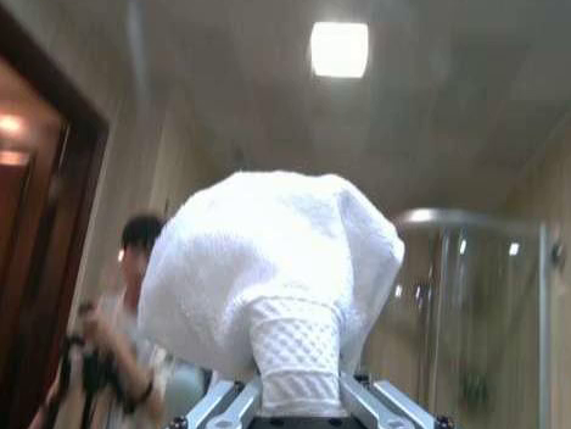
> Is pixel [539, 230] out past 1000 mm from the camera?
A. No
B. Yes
B
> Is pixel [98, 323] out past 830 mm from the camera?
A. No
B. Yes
B
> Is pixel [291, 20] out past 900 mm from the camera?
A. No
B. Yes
B
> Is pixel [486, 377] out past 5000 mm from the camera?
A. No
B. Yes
A
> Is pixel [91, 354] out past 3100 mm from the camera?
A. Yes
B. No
B
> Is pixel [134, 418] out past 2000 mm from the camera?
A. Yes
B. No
B
